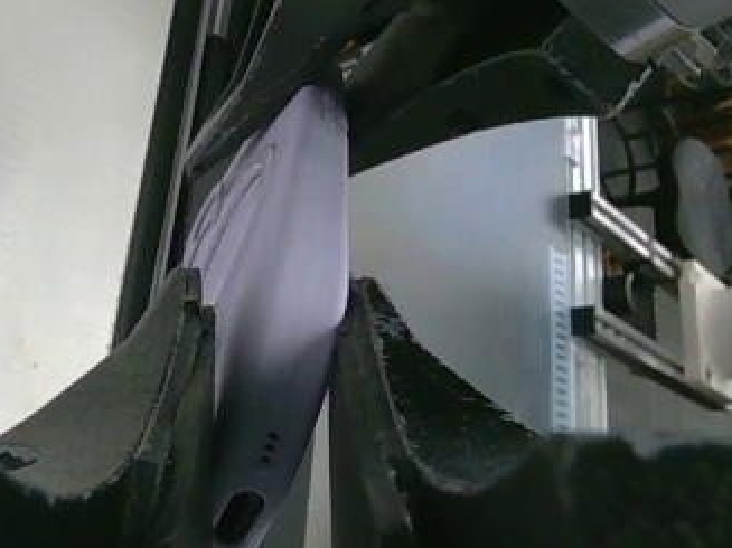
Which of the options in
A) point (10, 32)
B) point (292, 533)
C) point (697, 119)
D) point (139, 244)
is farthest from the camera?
point (697, 119)

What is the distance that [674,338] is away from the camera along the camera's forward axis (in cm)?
110.1

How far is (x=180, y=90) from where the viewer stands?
51.5 cm

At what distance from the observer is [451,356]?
28.01 inches

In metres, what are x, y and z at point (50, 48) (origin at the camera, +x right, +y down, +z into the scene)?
(-0.166, -0.118, 0.440)

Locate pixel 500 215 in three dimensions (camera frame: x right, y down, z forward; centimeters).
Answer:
(12.1, -5.4, 81.8)

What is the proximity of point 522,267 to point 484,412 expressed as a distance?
76.0cm

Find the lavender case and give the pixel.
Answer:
(283, 235)

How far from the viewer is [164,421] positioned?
0.276 ft

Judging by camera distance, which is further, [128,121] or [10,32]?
[128,121]

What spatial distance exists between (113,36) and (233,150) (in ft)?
0.927

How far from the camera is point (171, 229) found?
49.4 cm

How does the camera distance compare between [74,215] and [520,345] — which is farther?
[520,345]

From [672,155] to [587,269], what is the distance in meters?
1.075

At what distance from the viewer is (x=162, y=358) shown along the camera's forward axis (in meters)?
0.101

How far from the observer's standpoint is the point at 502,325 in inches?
30.99

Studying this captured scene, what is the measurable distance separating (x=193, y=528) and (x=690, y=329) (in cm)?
107.3

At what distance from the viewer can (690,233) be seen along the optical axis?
1859 millimetres
